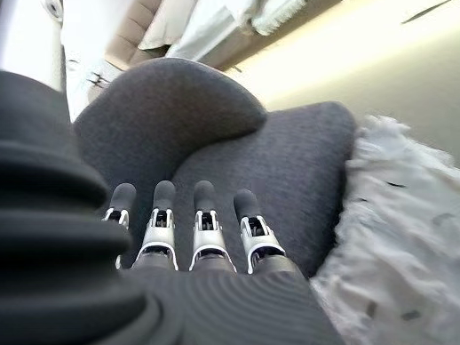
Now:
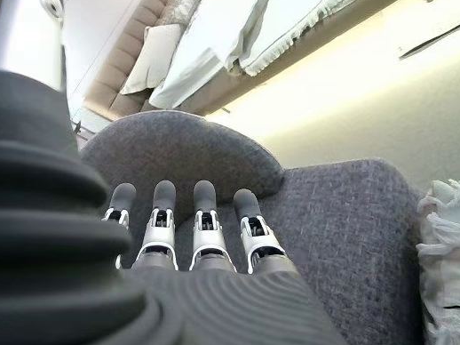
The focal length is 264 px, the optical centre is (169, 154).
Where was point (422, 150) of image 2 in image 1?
[400, 109]
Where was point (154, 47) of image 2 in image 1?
[172, 3]
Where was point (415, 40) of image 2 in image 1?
[420, 6]
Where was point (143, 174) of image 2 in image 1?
[152, 114]
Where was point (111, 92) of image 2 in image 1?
[130, 47]
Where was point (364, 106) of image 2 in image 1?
[361, 68]
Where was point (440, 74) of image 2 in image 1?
[432, 40]
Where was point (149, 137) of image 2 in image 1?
[158, 80]
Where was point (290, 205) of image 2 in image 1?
[264, 137]
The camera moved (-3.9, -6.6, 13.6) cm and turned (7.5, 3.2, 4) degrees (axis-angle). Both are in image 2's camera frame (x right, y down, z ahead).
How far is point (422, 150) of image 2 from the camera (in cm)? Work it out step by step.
Same point in image 1: (400, 109)
Lens distortion: small
With the camera's turn undone = (400, 109) rotated by (-7.5, -3.2, -4) degrees = (369, 131)
Disparity in x = 369 - 422 = -53 px
Pixels from centre = 369 - 169 = 200 px
Depth = (focal length * move right - pixels from centre * move ahead) / disparity = (264 * (-3.9) - 200 * 13.6) / (-53) = (-1029.6 - 2720) / (-53) = -3749.6 / (-53) = 70.7 cm
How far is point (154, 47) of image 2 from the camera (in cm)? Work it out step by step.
Same point in image 1: (172, 3)
Lens distortion: small
With the camera's turn undone = (172, 3) rotated by (-7.5, -3.2, -4) degrees = (149, 46)
Disparity in x = 149 - 154 = -5 px, too small to triangulate
Estimated depth ~ 208.7 cm
